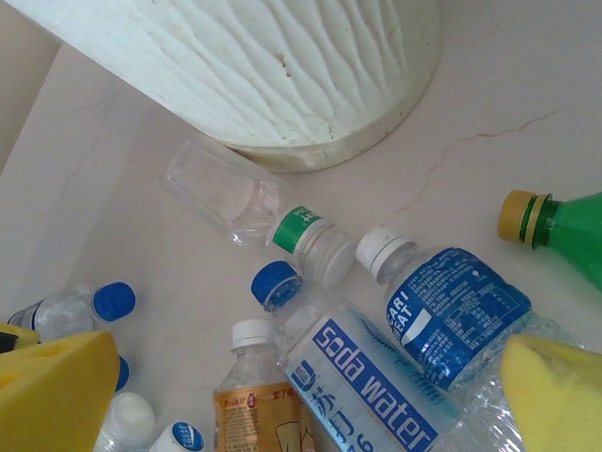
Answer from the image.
Suppose the photo fades out column by column, beginning on the left. Is the yellow cap near (522, 204) gone before the middle of the picture? -> no
To grab the yellow cap near (522, 204), should the operator jog the gripper to the left or right, as seen in the camera image? -> right
